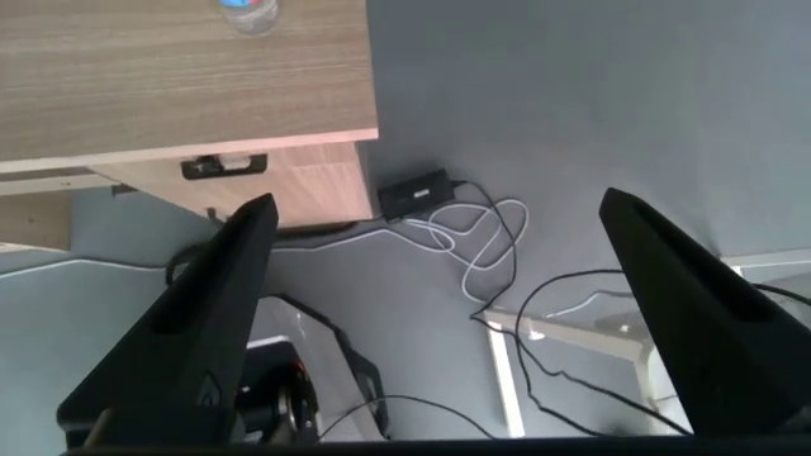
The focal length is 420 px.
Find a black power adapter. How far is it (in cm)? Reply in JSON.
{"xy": [421, 194], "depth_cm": 120.8}
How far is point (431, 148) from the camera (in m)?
1.291
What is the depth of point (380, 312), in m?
1.178
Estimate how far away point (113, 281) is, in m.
1.094
